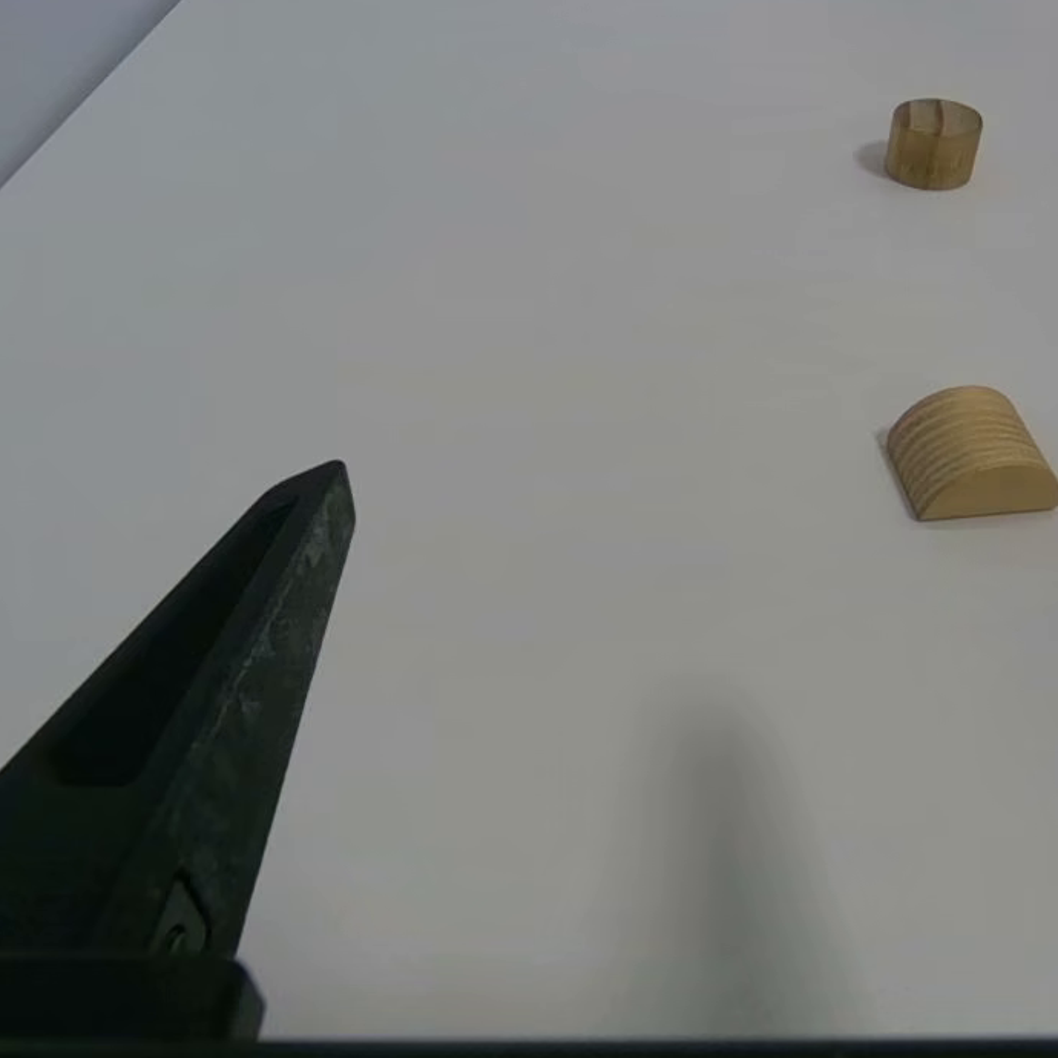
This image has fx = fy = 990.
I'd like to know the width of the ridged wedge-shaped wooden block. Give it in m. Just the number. 0.037
